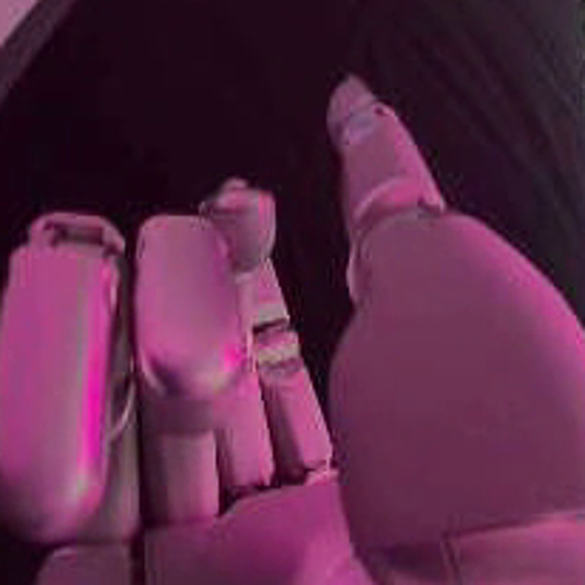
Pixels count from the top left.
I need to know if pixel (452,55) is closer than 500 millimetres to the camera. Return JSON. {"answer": false}
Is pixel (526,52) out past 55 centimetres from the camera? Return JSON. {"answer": true}
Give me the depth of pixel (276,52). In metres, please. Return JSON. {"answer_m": 0.709}
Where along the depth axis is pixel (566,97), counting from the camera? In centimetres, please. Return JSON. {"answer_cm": 127.1}
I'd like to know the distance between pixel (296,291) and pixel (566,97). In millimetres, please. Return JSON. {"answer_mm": 1464}
